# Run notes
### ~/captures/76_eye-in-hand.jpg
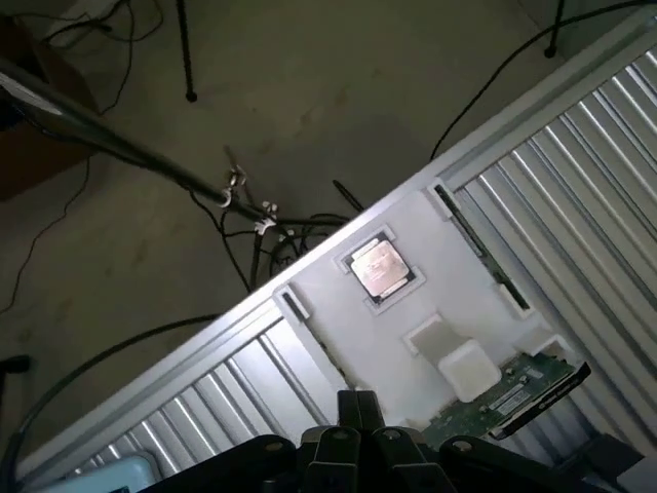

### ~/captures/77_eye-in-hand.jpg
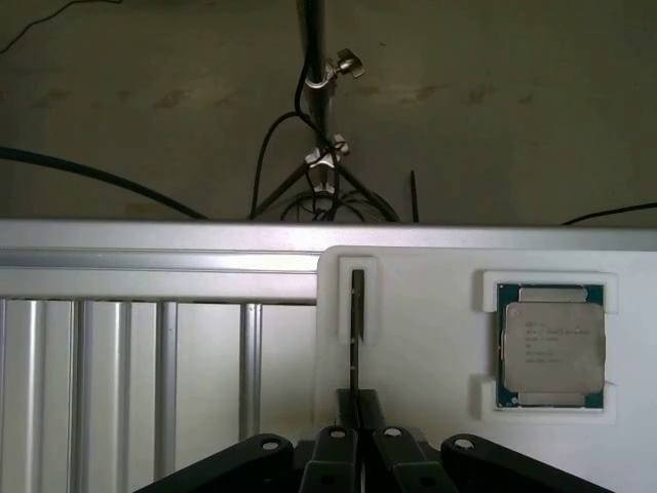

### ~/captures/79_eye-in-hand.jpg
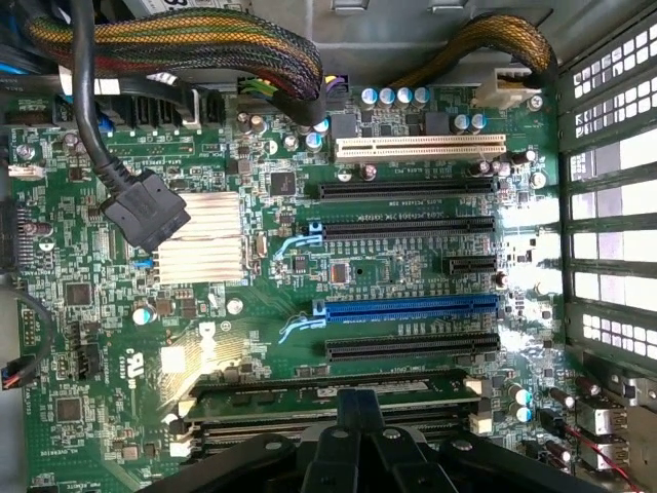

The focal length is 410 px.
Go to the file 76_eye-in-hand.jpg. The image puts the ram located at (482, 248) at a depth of 35.7 cm.
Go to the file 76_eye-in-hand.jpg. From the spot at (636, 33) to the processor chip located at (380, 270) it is 34.4 cm.
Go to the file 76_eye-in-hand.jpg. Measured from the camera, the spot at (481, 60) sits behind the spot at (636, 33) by 87.0 cm.
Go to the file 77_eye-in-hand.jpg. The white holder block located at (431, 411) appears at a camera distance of 17.9 cm.
